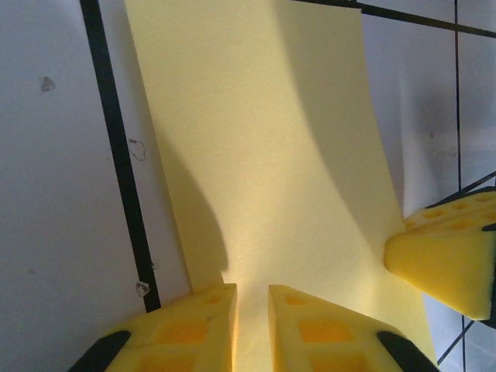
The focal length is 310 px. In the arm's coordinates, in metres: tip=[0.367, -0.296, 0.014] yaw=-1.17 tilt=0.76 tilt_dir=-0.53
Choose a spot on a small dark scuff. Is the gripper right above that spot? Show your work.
Small dark scuff: pixel (136, 146)
Where the gripper would land: (242, 295)
Error right in the image ≈ -0.033 m
Error up in the image ≈ 0.045 m
Image right, in the arm's axes = (cos(yaw), sin(yaw)) = (cos(-1.17), sin(-1.17)) = (0.390, -0.921)
Image up, in the arm's axes = (-sin(yaw), cos(yaw)) = (0.921, 0.390)
Move = error right × image right + error up × image up = -0.033 × (0.390, -0.921) + 0.045 × (0.921, 0.390) = (0.029, 0.048) m
New position = tip + move = (0.367, -0.296) + (0.029, 0.048) = (0.396, -0.248) m
Length of the move = √(0.029² + 0.048²) = 0.056 m
Lined up (within 0.02 m)? 0.056 ≥ 0.02, so no
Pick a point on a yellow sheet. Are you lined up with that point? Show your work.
Yellow sheet: pixel (280, 185)
Where the gripper would land: (242, 295)
Error right in the image ≈ 0.015 m
Error up in the image ≈ 0.035 m
Image right, in the arm's axes = (cos(yaw), sin(yaw)) = (cos(-1.17), sin(-1.17)) = (0.390, -0.921)
Image up, in the arm's axes = (-sin(yaw), cos(yaw)) = (0.921, 0.390)
Move = error right × image right + error up × image up = 0.015 × (0.390, -0.921) + 0.035 × (0.921, 0.390) = (0.038, 0.000) m
New position = tip + move = (0.367, -0.296) + (0.038, 0.000) = (0.405, -0.296) m
Length of the move = √(0.038² + 0.000²) = 0.038 m
Lined up (within 0.02 m)? 0.038 ≥ 0.02, so no
